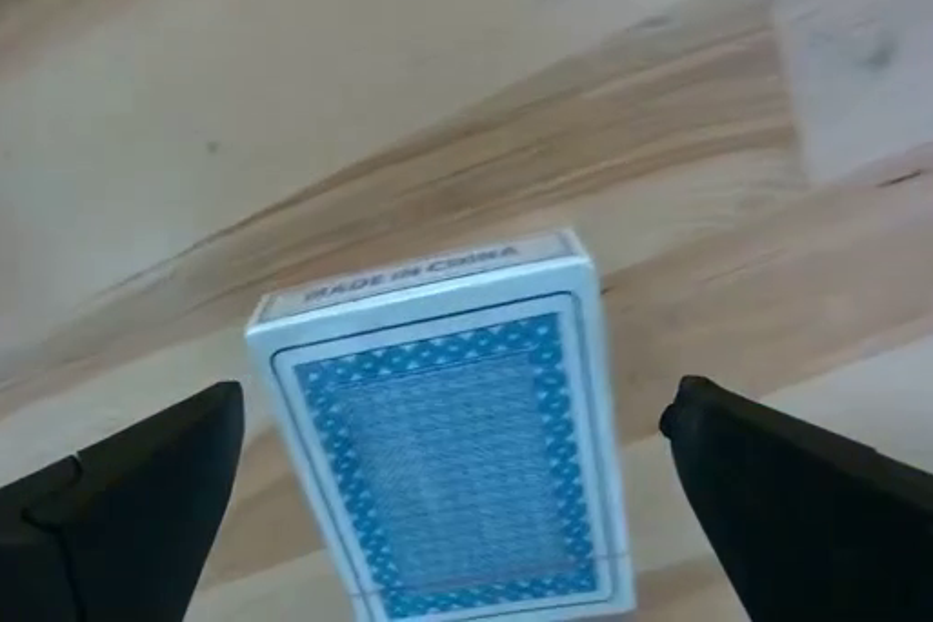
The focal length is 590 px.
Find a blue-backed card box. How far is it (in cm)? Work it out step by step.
Pixel: (442, 448)
Edges: (300, 480), (612, 416)
Apparent size = sqrt((612 - 300)**2 + (480 - 416)**2) = 318 px
Physical size ~ 6.6 cm
Depth = focal length * physical size / apparent size = 590 * 6.6 / 318 = 12.2 cm
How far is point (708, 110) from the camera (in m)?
0.109
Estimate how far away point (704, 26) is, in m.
0.103
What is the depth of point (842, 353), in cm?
12.9
